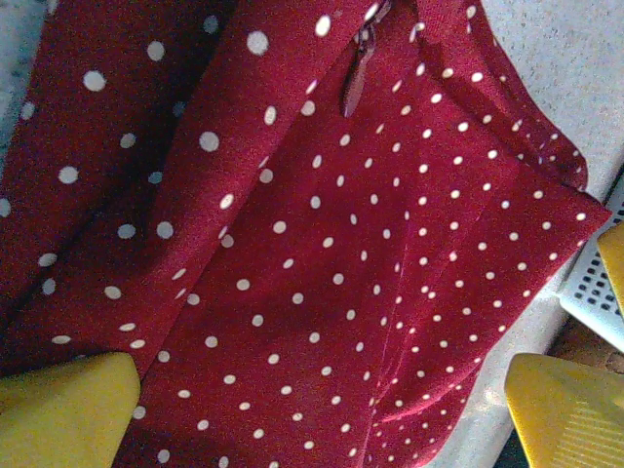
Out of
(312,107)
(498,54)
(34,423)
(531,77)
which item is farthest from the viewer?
(531,77)

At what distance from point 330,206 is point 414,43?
48 mm

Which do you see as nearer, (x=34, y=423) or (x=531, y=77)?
(x=34, y=423)

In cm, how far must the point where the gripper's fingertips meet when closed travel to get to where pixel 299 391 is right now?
2.3

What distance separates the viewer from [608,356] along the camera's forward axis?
20.38 inches

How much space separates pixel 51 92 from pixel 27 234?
0.087ft

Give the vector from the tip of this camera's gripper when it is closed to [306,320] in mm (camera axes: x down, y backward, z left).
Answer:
(-9, -17, 3)

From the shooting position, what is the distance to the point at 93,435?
0.079 meters

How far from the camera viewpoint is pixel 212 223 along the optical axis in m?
0.077

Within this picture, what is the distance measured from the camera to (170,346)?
0.315 feet

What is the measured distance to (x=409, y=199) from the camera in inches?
5.09

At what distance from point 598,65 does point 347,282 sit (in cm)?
27.4

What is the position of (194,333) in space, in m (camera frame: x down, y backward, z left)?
(0.026, -0.097, 0.030)

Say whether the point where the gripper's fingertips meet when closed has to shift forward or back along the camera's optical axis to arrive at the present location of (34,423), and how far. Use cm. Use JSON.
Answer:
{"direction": "back", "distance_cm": 2.9}

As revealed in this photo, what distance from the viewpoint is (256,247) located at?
9.8cm

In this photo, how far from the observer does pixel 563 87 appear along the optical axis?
0.763 ft

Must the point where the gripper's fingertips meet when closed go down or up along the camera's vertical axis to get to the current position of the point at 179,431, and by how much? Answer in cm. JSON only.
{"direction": "down", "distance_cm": 2.0}

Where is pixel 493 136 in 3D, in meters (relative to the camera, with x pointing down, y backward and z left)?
(-0.033, -0.128, -0.062)

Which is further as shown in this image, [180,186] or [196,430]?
[196,430]

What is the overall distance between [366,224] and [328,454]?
0.247 ft

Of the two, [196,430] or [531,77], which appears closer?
[196,430]

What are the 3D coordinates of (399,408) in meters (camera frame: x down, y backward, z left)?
(0.080, -0.173, -0.040)

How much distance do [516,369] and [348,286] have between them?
0.158ft

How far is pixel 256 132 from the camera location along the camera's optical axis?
72mm

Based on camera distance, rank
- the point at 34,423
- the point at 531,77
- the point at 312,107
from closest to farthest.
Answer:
1. the point at 34,423
2. the point at 312,107
3. the point at 531,77

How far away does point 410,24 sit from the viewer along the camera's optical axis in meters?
0.094
